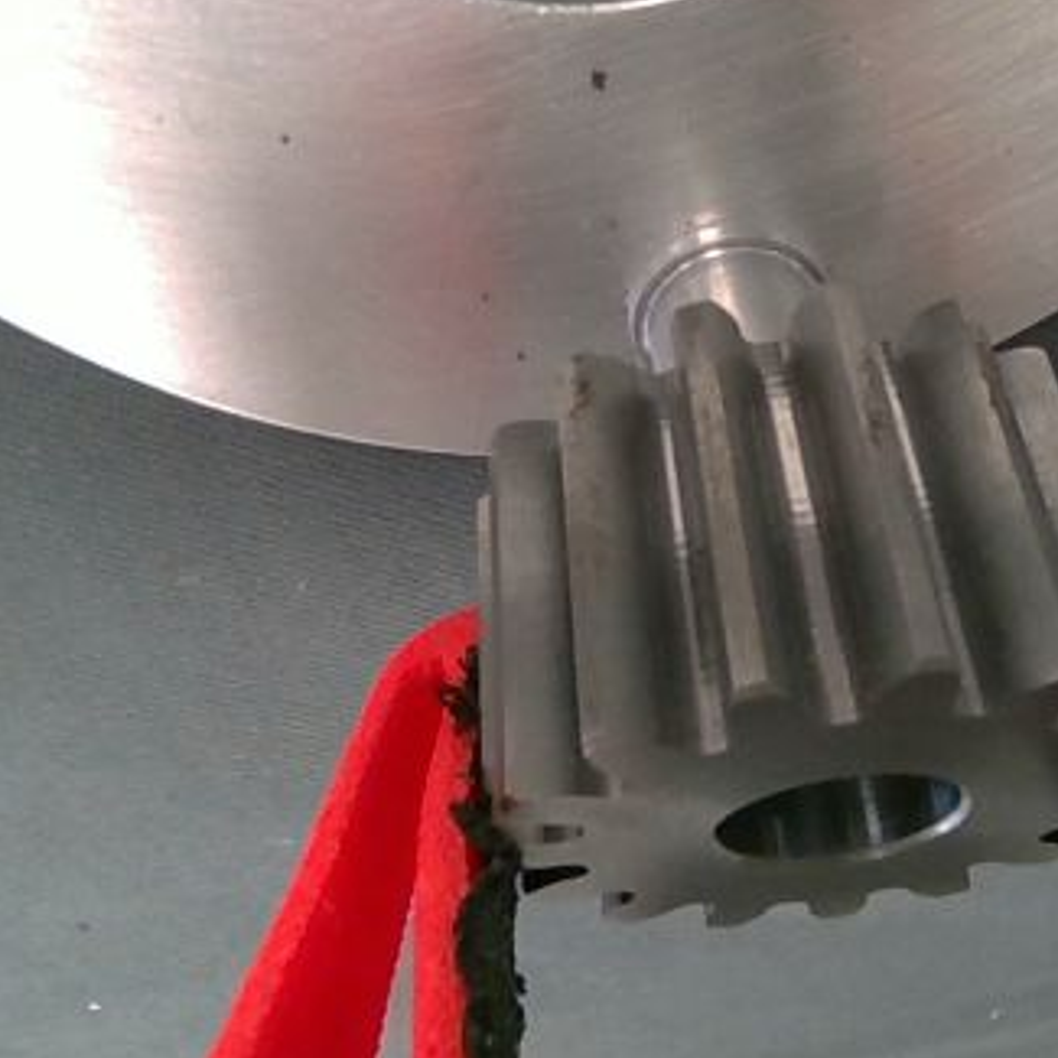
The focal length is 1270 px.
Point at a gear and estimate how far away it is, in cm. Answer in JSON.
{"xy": [818, 636], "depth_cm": 6.7}
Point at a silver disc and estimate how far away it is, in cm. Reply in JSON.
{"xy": [327, 170], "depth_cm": 9.3}
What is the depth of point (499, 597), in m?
0.075
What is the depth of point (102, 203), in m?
0.092
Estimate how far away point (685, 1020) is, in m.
0.202
